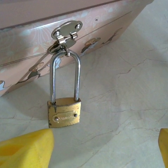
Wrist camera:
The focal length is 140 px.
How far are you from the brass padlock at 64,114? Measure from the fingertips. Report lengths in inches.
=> ~2.0 in
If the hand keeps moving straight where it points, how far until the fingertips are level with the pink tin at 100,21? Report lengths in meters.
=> ~0.055 m
